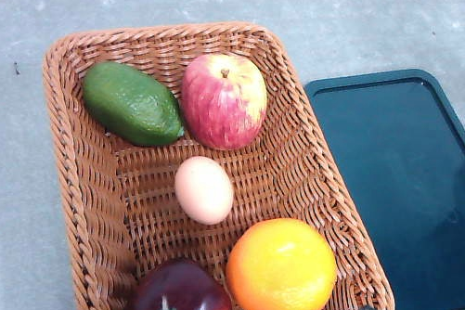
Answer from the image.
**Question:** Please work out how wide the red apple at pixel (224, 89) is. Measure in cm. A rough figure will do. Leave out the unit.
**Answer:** 7

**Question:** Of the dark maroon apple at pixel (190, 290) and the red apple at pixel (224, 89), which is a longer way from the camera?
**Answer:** red apple

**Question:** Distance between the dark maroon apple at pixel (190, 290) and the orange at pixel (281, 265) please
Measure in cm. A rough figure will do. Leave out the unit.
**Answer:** 6

